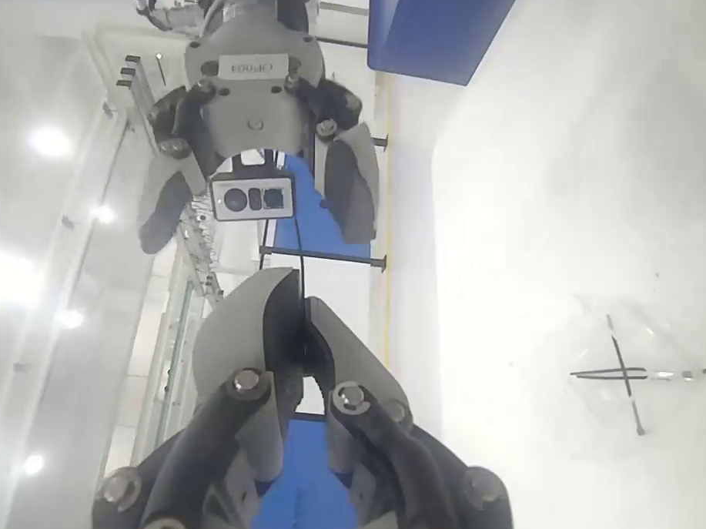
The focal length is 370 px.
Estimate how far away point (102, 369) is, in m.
4.975
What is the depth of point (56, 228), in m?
4.351
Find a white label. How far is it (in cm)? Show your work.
Pixel: (233, 67)
Endpoints: (219, 66), (288, 66)
Size in pixels = 288 − 219 = 69 px
Physical size ≈ 3.6 cm
Distance from the camera = focal length × physical size ÷ size in pixels = 370 × 3.6 ÷ 69 = 19.3 cm
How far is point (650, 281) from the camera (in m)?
0.259
